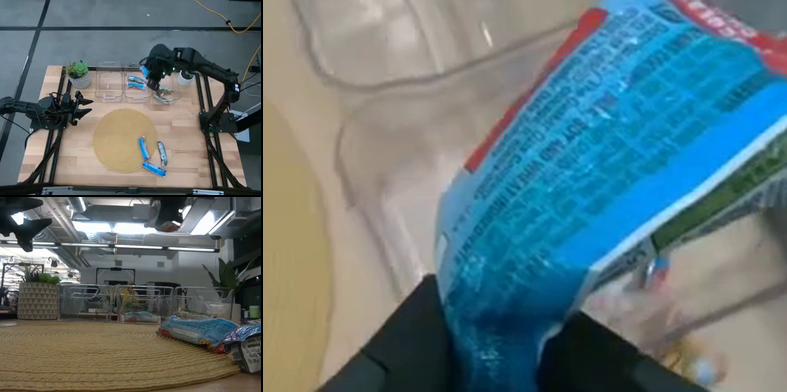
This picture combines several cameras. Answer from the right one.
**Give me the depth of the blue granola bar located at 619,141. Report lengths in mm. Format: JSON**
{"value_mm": 83}

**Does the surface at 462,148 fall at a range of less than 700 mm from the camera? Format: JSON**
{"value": true}

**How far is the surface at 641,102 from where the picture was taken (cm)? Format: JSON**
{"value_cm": 8.5}

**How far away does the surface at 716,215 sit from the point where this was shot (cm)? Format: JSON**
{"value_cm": 8.9}

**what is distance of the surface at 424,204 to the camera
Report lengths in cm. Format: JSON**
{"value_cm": 40.0}

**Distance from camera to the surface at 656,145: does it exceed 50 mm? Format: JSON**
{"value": true}

